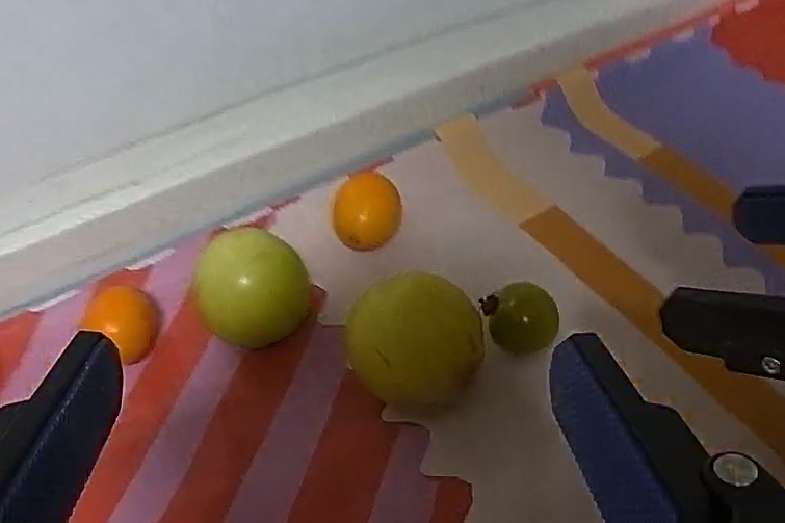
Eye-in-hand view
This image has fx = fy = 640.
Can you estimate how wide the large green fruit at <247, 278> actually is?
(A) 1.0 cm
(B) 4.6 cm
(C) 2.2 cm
(B) 4.6 cm
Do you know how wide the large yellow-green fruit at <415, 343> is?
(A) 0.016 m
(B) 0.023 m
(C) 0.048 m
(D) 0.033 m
(C) 0.048 m
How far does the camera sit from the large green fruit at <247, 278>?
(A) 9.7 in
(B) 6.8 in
(A) 9.7 in
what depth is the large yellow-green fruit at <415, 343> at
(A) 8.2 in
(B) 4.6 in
(A) 8.2 in
